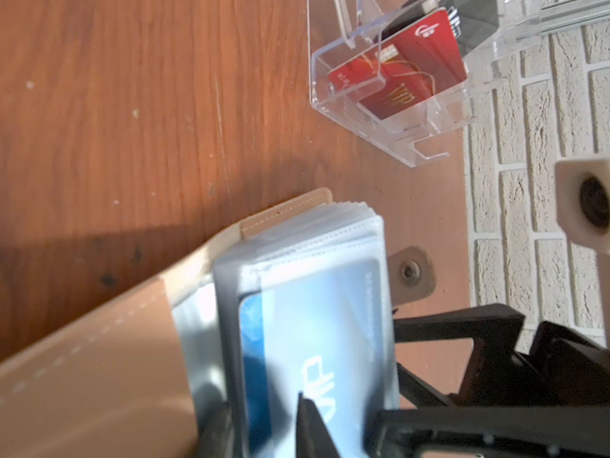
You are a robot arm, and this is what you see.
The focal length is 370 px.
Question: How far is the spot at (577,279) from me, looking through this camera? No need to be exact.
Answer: I'd estimate 68 cm.

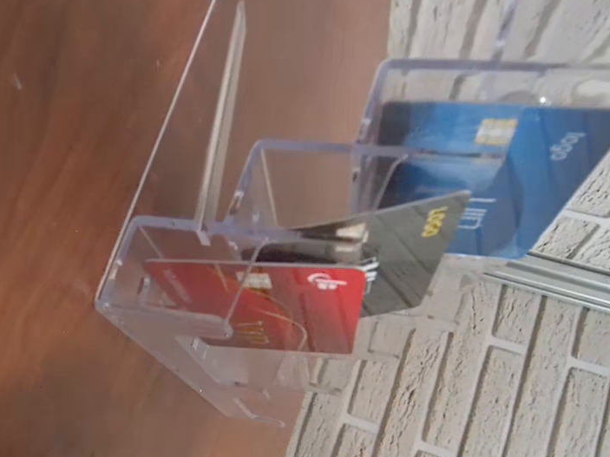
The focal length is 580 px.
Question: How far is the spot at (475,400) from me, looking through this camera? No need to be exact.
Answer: I'd estimate 78 cm.

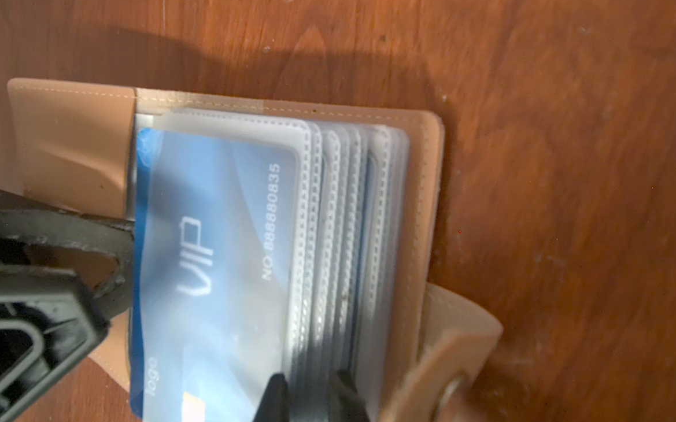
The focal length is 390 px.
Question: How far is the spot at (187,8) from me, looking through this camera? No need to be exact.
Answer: I'd estimate 14 cm.

